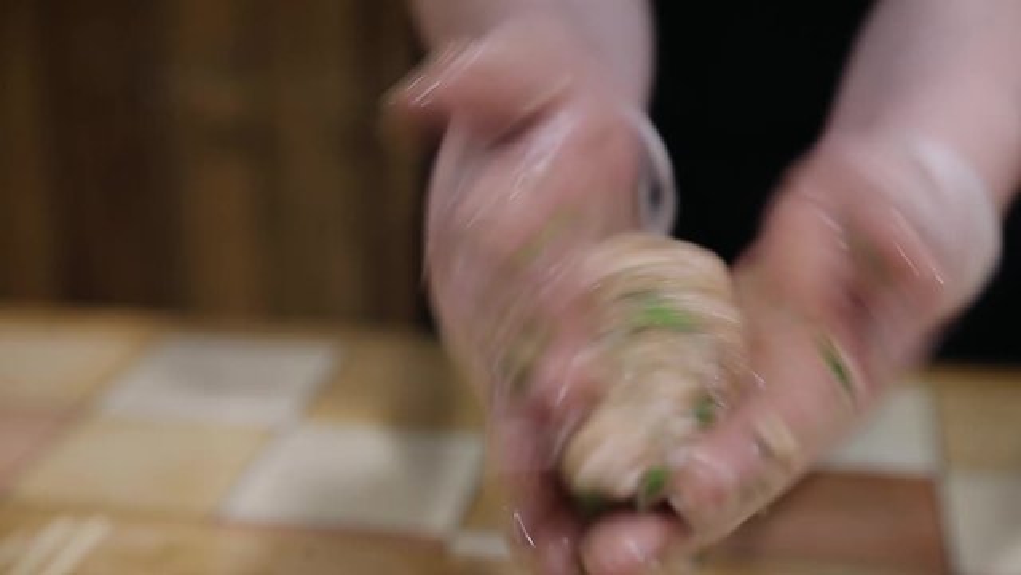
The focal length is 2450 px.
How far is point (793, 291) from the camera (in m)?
0.870
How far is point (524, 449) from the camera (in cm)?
86.1
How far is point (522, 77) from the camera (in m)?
0.891
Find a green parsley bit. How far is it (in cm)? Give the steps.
Pixel: (662, 317)
Endpoints: (638, 310), (694, 325)
Size in pixels = sqrt((694 - 638)**2 + (325 - 310)**2) = 58 px
Real size ~ 2.0 cm
Depth = focal length * real size / size in pixels = 2450 * 2.0 / 58 = 84.5 cm
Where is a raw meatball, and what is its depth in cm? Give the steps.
Pixel: (653, 364)
Endpoints: (621, 499), (678, 243)
Size in pixels = sqrt((678 - 621)**2 + (499 - 243)**2) = 262 px
Real size ~ 9.0 cm
Depth = focal length * real size / size in pixels = 2450 * 9.0 / 262 = 84.2 cm
